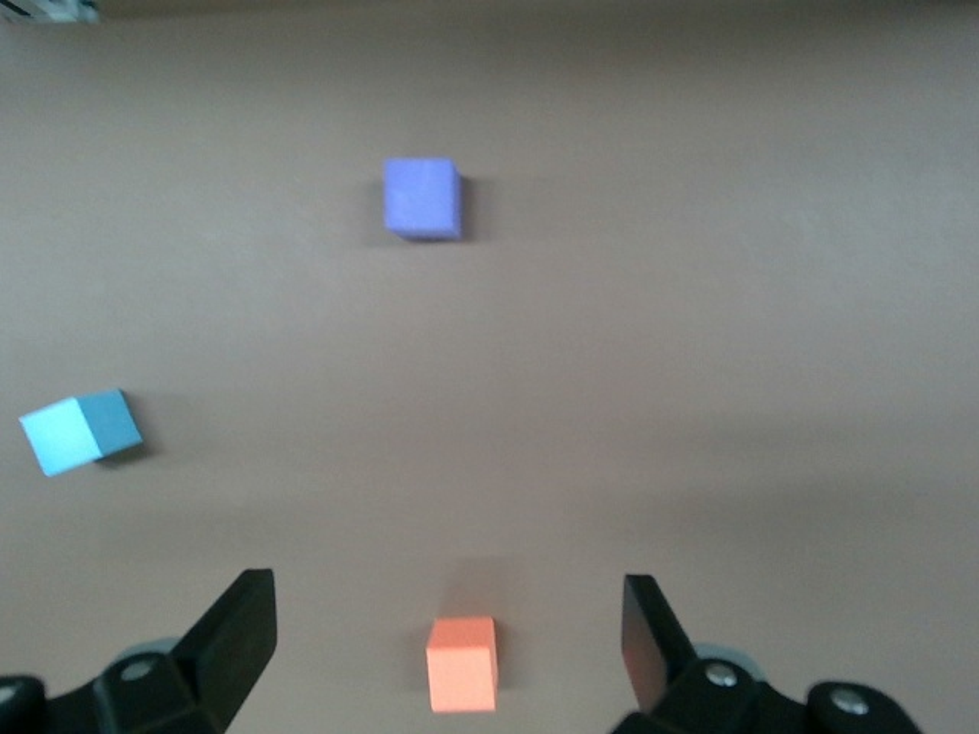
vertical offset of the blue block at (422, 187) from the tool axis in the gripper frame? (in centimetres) You'd move 17.6 centimetres up.
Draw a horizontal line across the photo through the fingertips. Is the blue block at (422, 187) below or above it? In the photo, the blue block at (422, 187) is above the fingertips.
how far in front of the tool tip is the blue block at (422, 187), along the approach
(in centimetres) The blue block at (422, 187): 37.3 centimetres.
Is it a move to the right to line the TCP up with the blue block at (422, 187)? No
